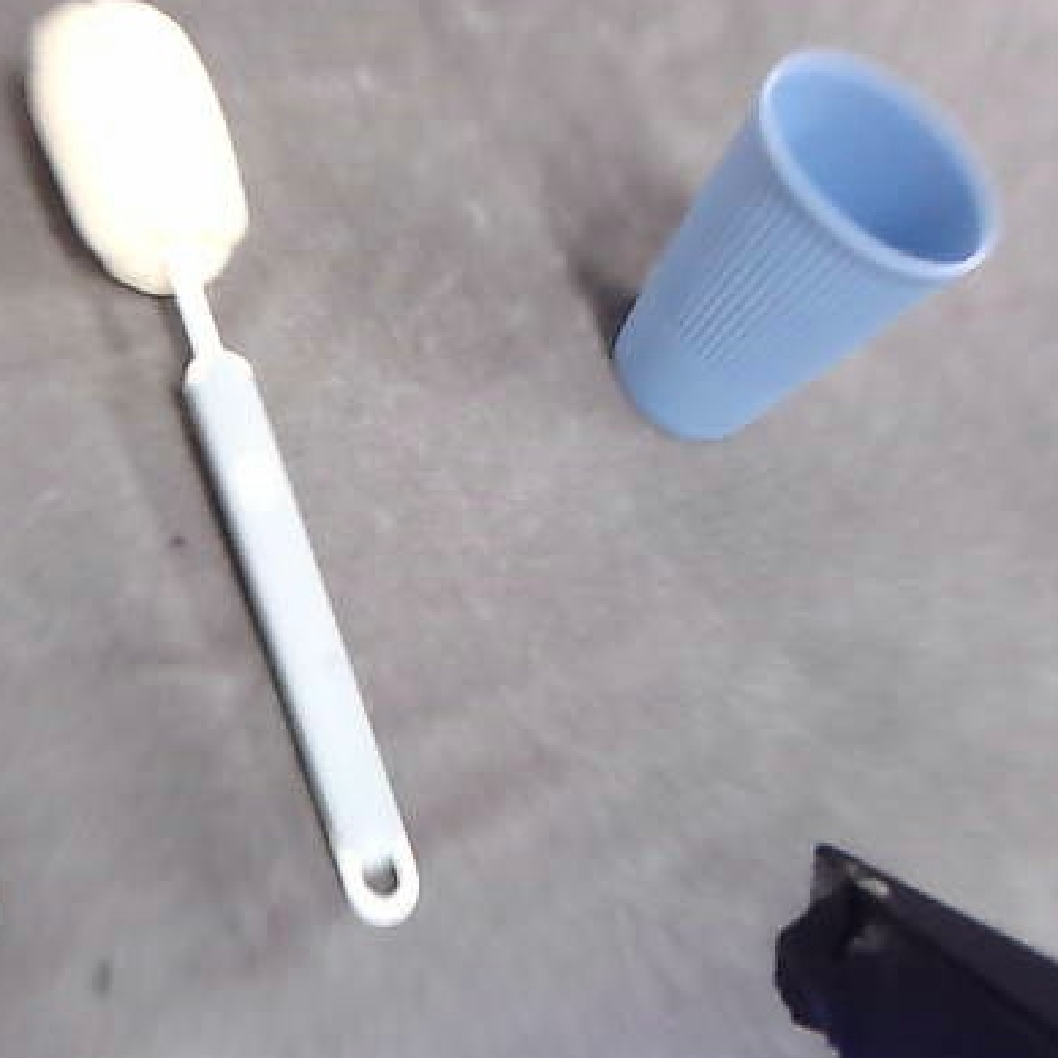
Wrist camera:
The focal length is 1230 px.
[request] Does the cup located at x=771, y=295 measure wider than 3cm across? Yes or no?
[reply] Yes.
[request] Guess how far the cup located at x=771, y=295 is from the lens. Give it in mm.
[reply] Its depth is about 362mm.
